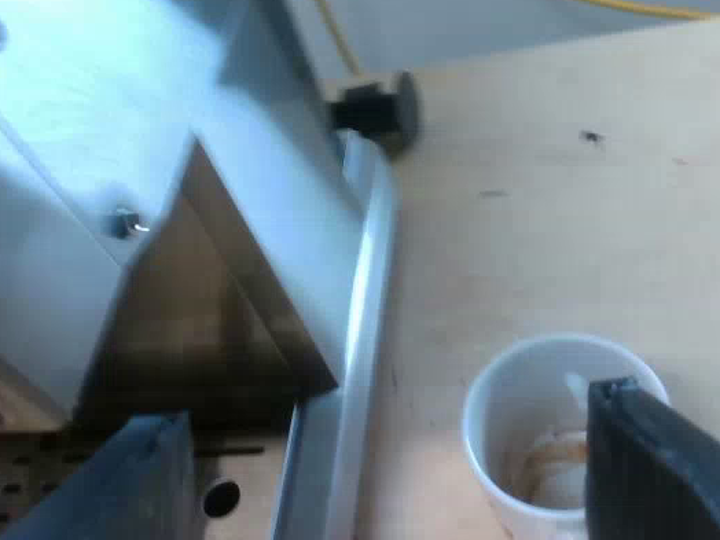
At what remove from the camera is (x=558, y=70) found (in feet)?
1.97

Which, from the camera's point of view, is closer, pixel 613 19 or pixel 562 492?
pixel 562 492

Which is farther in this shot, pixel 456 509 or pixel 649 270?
pixel 649 270

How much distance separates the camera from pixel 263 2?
378mm

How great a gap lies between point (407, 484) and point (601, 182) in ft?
0.74

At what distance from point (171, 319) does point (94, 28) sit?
6.67 inches

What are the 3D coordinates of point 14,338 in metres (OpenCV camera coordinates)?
(-0.087, 0.017, 0.213)

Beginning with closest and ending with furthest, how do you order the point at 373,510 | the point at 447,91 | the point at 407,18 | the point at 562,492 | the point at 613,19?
1. the point at 562,492
2. the point at 373,510
3. the point at 447,91
4. the point at 613,19
5. the point at 407,18

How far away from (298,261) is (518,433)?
0.439 ft

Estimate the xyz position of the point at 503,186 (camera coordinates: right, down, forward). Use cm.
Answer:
(9.4, -5.5, 54.8)

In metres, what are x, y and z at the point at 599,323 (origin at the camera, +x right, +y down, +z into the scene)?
(0.133, 0.030, 0.466)

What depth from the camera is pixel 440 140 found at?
592mm

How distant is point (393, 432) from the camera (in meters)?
0.46

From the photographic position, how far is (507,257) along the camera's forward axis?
1.679ft

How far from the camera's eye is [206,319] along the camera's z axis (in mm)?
391

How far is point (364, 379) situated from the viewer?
0.45 metres

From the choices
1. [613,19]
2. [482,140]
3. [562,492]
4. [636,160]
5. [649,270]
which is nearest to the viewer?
[562,492]

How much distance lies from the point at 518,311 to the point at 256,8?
22.8 cm

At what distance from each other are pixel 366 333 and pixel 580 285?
129mm

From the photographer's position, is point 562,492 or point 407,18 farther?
point 407,18

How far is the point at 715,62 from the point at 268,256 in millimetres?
365

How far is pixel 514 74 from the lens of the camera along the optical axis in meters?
0.61

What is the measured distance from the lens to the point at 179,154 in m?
0.30
